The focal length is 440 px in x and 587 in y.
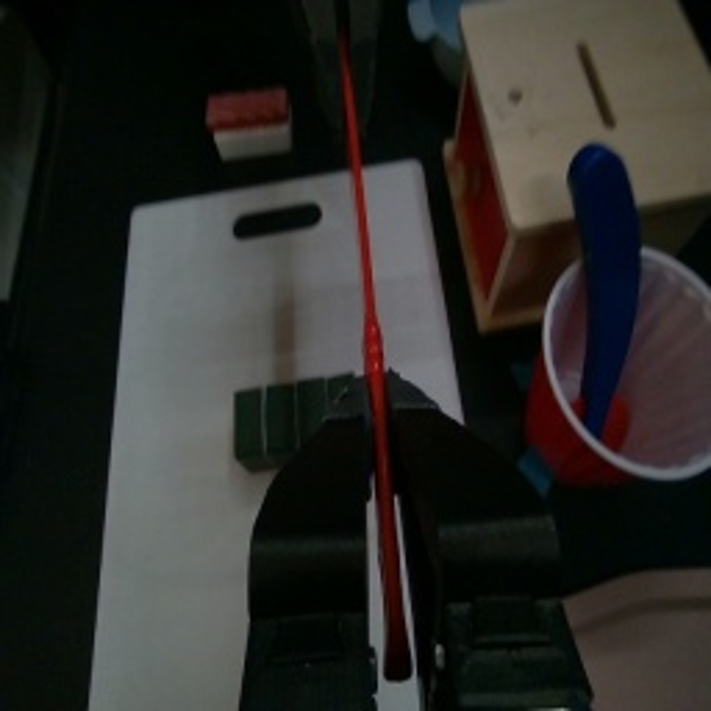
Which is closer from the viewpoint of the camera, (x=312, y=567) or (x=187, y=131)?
(x=312, y=567)

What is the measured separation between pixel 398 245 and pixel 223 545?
0.701 ft

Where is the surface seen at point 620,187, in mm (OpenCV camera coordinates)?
(115, -56, 189)

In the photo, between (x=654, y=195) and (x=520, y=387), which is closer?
(x=654, y=195)

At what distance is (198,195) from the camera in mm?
375

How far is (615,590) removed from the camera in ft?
0.837

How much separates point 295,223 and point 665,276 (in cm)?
25.8

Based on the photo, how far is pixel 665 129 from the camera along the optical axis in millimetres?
238

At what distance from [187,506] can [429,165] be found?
279 millimetres

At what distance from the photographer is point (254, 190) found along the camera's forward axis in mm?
373

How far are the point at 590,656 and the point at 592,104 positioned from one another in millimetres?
235

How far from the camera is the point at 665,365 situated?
235 mm

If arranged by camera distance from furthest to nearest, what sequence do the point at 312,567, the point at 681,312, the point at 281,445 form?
the point at 281,445
the point at 681,312
the point at 312,567

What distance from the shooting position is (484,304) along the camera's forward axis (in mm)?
298

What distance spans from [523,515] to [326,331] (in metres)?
0.272

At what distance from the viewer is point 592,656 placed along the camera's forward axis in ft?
0.799

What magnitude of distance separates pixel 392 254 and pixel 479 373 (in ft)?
0.323

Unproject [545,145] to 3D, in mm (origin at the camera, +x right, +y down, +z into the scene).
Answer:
(104, -87, 239)

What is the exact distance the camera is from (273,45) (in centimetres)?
41.5

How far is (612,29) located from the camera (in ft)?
0.852

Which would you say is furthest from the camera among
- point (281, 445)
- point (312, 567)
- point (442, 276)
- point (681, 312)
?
point (442, 276)

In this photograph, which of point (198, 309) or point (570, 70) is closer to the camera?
point (570, 70)

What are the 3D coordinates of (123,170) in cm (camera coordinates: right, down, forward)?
(-21.0, -12.4, 38.5)
